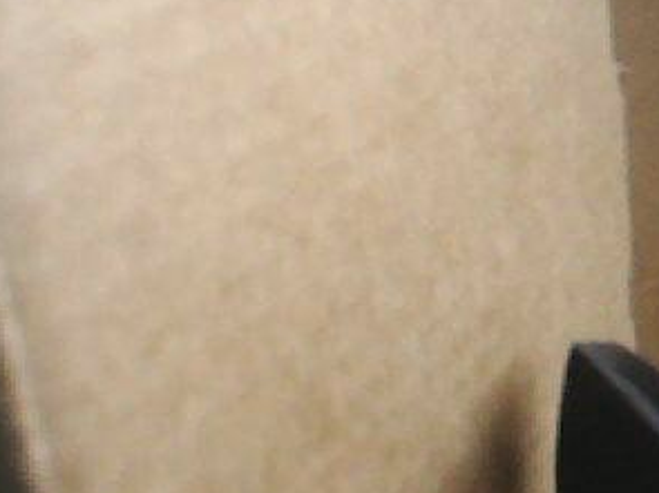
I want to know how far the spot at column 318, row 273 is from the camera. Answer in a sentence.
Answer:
The camera is separated from the spot at column 318, row 273 by 102 mm.
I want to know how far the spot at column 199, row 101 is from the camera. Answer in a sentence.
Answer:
The camera is separated from the spot at column 199, row 101 by 88 mm.
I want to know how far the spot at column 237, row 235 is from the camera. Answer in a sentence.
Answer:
The camera is separated from the spot at column 237, row 235 by 93 mm.
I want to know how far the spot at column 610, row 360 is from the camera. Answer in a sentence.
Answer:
The camera is separated from the spot at column 610, row 360 by 116 mm.
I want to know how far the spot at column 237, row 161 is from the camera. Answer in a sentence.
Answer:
The camera is separated from the spot at column 237, row 161 by 92 mm.
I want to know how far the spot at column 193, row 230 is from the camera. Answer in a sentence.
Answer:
The camera is separated from the spot at column 193, row 230 by 89 mm.
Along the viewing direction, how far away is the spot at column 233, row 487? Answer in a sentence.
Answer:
The estimated depth of the spot at column 233, row 487 from the camera is 97 mm.
